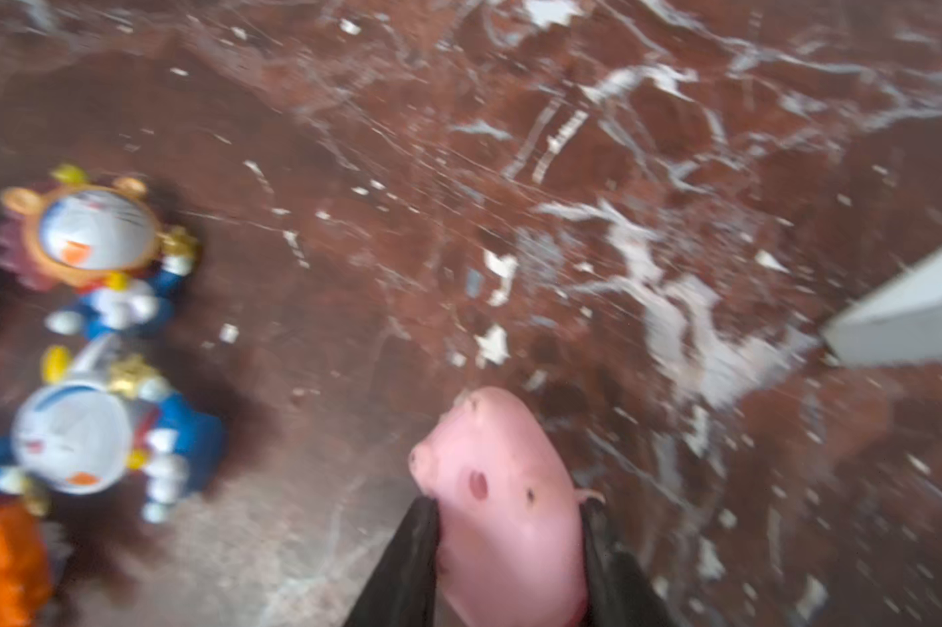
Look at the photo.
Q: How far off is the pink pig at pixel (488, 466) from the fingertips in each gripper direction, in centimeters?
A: Left 0.1 cm, up 1.2 cm, forward 0.2 cm
